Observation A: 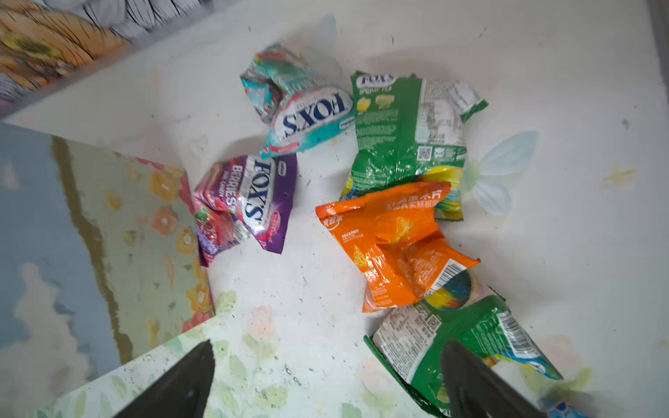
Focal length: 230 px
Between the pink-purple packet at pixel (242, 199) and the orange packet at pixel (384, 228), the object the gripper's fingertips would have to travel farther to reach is the pink-purple packet.
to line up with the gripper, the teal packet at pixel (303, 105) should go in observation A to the right.
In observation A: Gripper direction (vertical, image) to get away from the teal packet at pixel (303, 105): down.
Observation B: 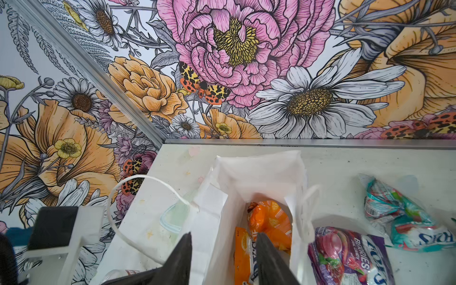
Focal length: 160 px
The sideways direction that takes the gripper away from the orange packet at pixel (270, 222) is left.
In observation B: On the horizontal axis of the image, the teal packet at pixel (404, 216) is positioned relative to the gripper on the right.
